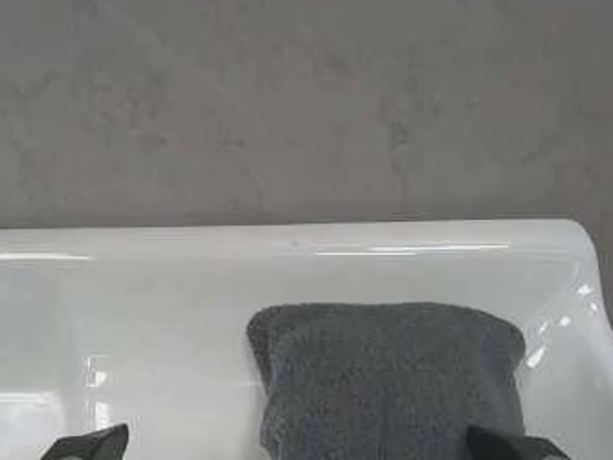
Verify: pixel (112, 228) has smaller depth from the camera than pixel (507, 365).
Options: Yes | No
No
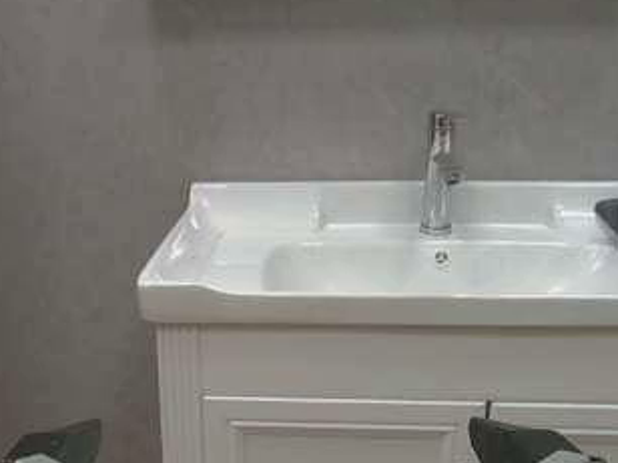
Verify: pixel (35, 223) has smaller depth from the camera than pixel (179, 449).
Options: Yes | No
No
